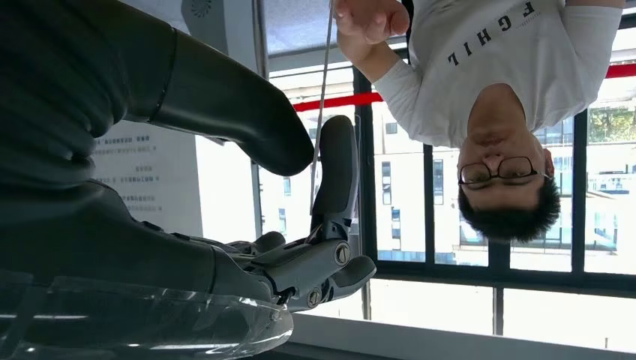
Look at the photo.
(1) How far away from the viewer does pixel 501,26 sit? A rough figure will do.
Solution: 0.7 m.
(2) Along the viewing direction, how far away is pixel 540,306? A rough figure will do.
Solution: 2.3 m.
(3) What depth would a depth sensor at the camera report for pixel 248,58? A rough figure will do.
Solution: 1.3 m.
(4) Has pixel 550,272 got more than 5 m of space between it and the camera?
Solution: No.
(5) is pixel 579,196 nearer to camera compared to pixel 382,280
Solution: Yes.
(6) Please report the distance between the lens and pixel 582,199. A rough figure will do.
Solution: 2.2 m.
(7) Tell me the distance between pixel 579,196 and pixel 540,306. A rough figure will do.
Solution: 0.8 m.
